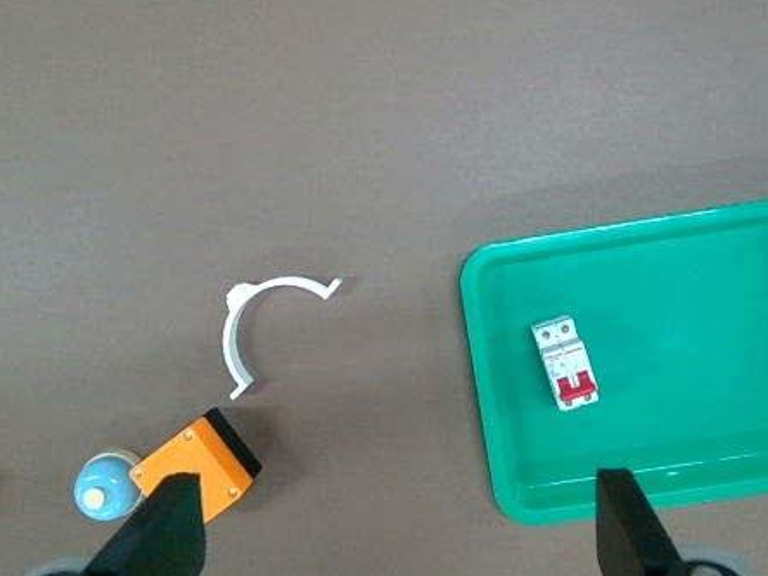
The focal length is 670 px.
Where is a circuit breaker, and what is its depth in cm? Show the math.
Position in the image: (564, 364)
Edge pixels: (552, 321), (580, 406)
Apparent span = √((580 − 552)² + (406 − 321)²) = 89 px
Actual span ≈ 7.7 cm
Distance from the camera = focal length × actual span / apparent span = 670 × 7.7 / 89 = 58.0 cm
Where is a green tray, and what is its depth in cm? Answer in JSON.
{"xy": [749, 343], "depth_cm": 62.4}
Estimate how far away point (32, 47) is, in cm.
63.8
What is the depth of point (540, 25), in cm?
61.7
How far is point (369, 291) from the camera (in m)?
0.64
